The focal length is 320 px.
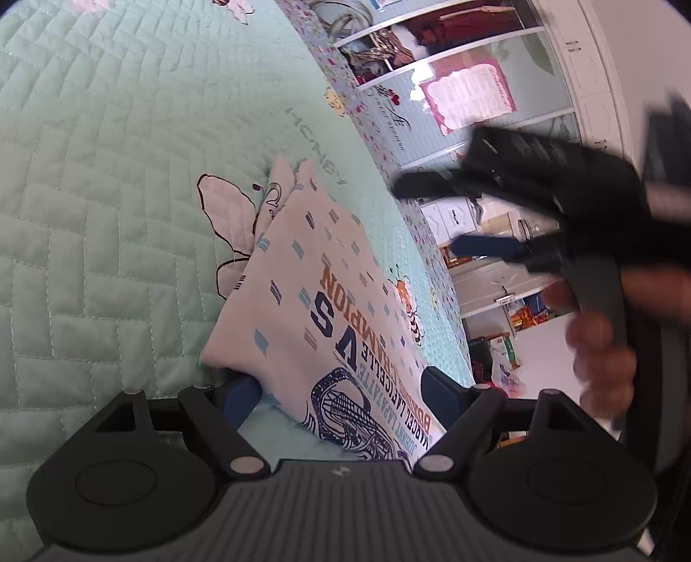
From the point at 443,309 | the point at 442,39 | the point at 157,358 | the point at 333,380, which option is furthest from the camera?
the point at 442,39

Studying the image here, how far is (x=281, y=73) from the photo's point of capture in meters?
0.366

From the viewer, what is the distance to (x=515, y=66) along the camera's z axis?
5.287ft

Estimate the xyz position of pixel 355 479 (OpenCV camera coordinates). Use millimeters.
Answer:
(3, 36, 55)

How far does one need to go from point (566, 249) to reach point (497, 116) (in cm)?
237.9

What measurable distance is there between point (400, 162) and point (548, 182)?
2.319 meters

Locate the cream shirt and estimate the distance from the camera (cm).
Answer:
(311, 302), 21.7 cm

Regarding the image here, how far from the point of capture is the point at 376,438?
237 millimetres

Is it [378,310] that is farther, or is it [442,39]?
[442,39]

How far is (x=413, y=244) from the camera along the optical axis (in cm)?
86.9

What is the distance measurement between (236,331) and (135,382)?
0.184 feet

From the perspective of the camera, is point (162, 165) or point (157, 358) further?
point (162, 165)

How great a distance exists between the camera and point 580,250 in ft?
0.437

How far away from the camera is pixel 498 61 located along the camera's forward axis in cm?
162.0

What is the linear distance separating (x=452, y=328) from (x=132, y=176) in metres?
1.134

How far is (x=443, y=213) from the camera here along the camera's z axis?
7.888ft

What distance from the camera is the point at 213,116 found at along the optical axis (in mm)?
198

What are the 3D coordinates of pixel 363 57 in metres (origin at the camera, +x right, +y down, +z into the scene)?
(0.162, -1.678, 1.845)

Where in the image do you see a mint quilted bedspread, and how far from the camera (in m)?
(95, 182), 0.100 m
